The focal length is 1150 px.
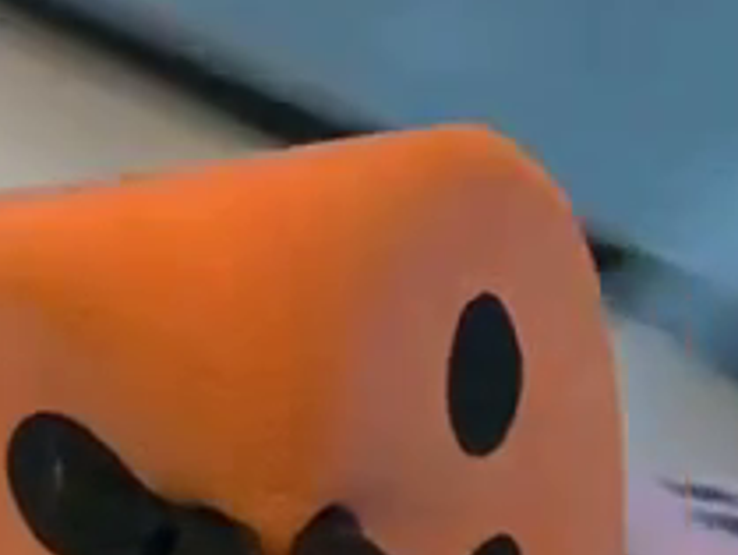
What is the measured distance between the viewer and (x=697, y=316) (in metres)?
0.46

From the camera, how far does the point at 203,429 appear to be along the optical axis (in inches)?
4.00

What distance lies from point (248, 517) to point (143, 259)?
26 millimetres

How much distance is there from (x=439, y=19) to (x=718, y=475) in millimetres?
968

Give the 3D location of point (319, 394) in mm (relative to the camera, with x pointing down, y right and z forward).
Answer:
(10, -5, 103)

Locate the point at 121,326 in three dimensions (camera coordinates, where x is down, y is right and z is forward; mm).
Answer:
(5, -23, 105)

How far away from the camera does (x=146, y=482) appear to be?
108 millimetres

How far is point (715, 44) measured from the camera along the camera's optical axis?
1.34m

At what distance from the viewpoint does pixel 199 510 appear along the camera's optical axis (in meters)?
0.10

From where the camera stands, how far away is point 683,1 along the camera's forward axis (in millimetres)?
1370

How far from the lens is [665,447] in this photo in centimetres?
43.0

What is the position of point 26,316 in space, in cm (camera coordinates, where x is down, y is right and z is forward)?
(0.4, -3.5, 11.2)

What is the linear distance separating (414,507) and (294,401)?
2.3 centimetres

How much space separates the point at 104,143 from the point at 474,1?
92.7 centimetres

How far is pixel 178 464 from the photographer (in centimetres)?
10.4

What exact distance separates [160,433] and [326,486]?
0.02m

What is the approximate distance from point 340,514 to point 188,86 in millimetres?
414

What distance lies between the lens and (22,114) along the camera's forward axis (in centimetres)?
48.6
